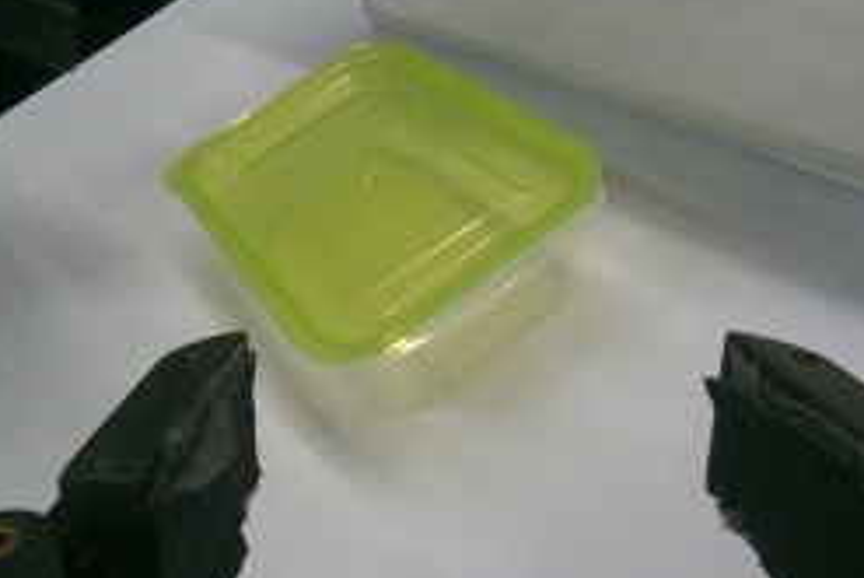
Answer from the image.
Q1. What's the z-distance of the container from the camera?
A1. 0.330 metres

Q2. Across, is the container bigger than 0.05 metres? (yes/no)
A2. yes

